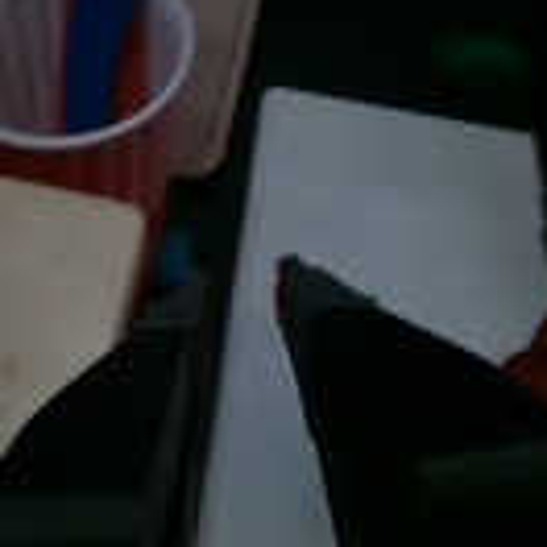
Query: How far is the surface at column 366, row 147 from me, looking through this camera (m)? Format: JSON
Result: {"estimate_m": 0.389}
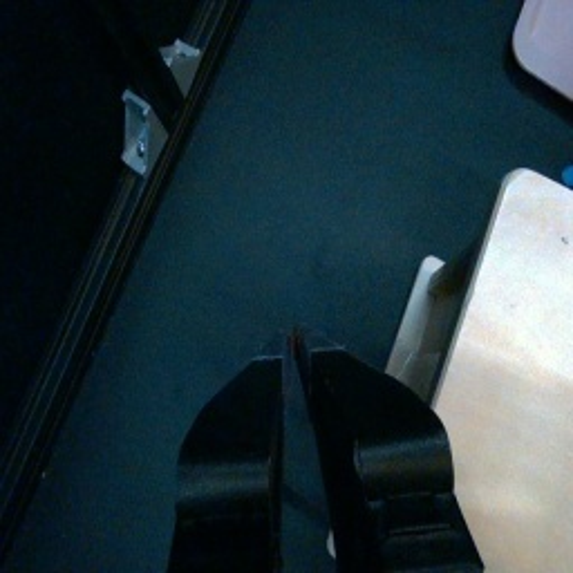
Query: How far is the surface at column 462, row 365 from me, looking through this camera (m)? Format: JSON
Result: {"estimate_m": 0.113}
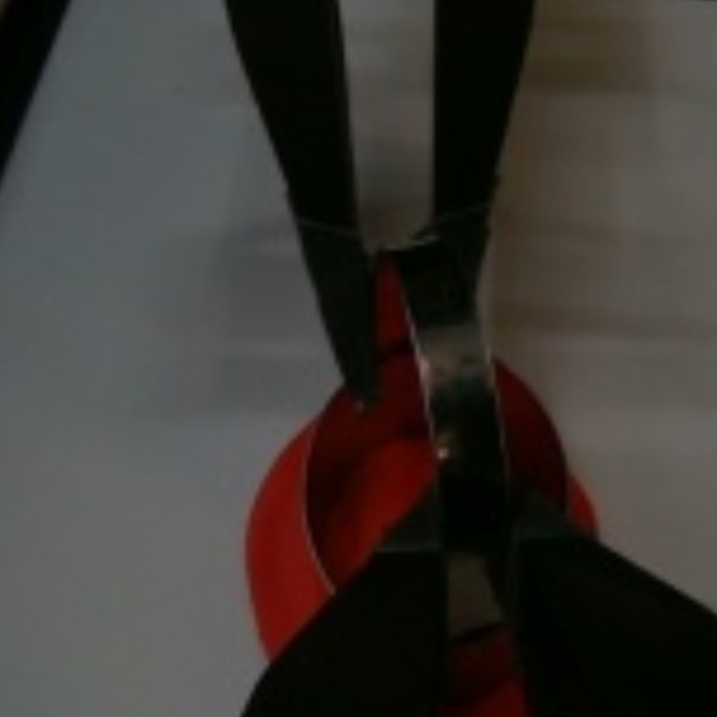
Query: How far is the surface at column 271, row 705 from me, looking through this camera (m)? Format: JSON
Result: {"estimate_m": 0.084}
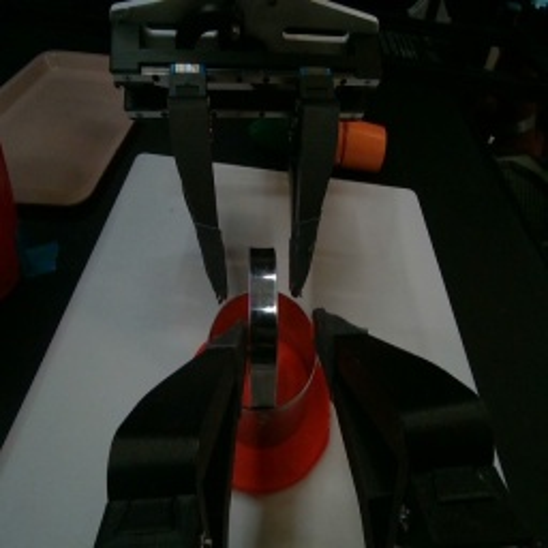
Query: How far is the cutter near column 262, row 322 from me, looking through this camera (m)? Format: JSON
Result: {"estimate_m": 0.132}
